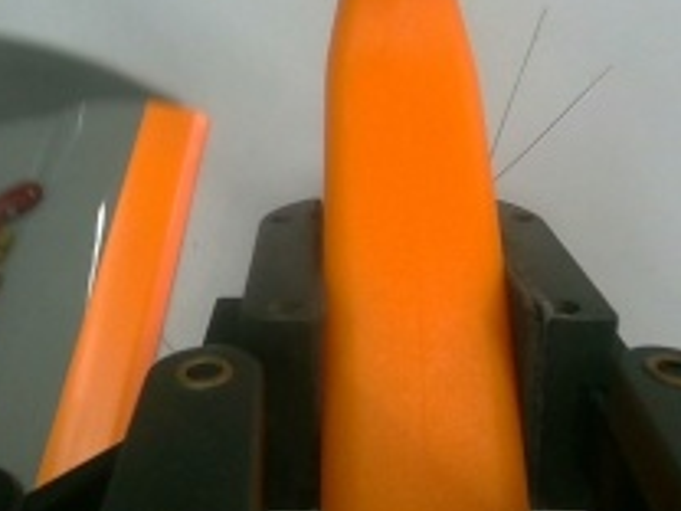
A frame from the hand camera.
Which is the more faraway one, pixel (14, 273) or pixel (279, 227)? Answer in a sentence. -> Pixel (14, 273) is the farther one.
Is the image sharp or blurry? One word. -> Blurry
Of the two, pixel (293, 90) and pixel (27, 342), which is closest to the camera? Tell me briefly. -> Should be pixel (27, 342).
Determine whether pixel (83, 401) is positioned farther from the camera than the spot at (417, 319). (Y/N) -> Y
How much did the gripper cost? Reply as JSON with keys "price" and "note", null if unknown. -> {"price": null, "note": "can't tell the price from a photo"}
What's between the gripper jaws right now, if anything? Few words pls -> a smooth orange object
